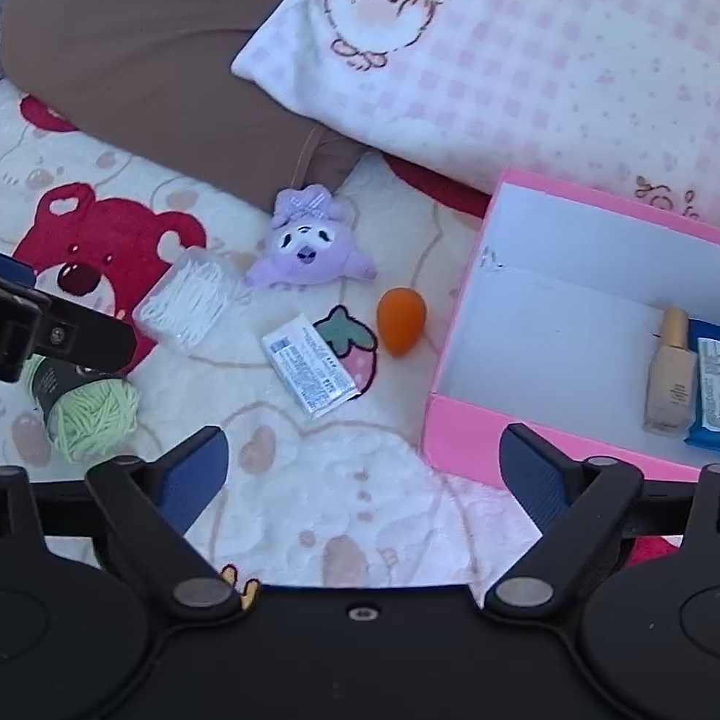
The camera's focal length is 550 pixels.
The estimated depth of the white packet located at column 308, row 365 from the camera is 40.8 cm.
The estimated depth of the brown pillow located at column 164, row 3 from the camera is 50.7 cm.
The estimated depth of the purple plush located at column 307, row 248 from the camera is 45.5 cm.
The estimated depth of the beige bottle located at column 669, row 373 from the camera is 37.0 cm.
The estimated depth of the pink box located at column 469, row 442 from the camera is 31.8 cm.
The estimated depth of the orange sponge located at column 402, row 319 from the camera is 41.9 cm.
